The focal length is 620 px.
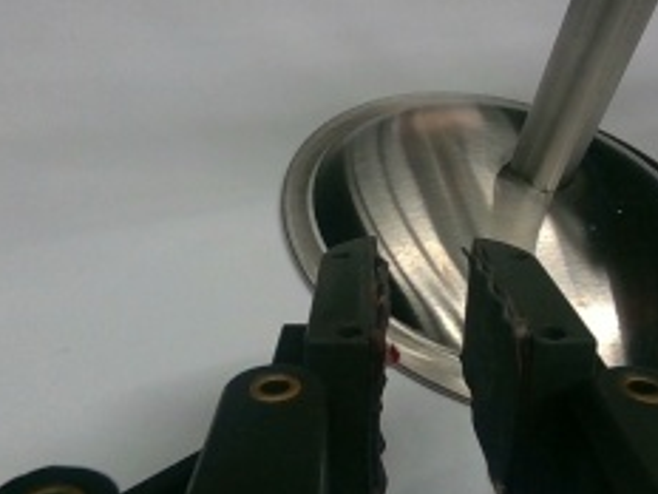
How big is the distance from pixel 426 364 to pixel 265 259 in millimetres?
54

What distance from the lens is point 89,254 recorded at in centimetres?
16.6

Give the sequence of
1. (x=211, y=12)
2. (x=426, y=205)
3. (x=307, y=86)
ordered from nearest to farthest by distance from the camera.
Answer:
(x=426, y=205) < (x=307, y=86) < (x=211, y=12)

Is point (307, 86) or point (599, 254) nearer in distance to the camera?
point (599, 254)

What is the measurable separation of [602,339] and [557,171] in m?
0.048

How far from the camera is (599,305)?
0.542ft

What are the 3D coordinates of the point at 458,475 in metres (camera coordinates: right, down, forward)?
(0.028, 0.049, 0.129)

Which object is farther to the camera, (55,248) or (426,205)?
(426,205)

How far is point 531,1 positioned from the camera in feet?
1.116

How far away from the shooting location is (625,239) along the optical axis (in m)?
0.185

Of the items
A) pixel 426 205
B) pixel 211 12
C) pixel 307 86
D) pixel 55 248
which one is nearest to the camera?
pixel 55 248

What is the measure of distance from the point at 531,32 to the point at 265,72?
0.479 ft

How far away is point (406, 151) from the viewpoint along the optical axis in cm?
20.6

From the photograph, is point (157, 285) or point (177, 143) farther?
point (177, 143)

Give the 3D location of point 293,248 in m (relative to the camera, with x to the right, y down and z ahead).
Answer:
(-0.009, 0.001, 0.172)

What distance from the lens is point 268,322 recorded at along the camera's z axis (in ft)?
0.509

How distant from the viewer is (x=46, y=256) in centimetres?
16.4

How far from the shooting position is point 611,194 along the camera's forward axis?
7.92 inches

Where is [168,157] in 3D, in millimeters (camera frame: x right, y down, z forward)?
(-50, -28, 200)

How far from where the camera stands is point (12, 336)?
0.145 metres

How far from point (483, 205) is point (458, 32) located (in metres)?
0.141

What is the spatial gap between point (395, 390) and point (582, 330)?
0.076 metres

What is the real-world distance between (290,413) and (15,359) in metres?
0.099
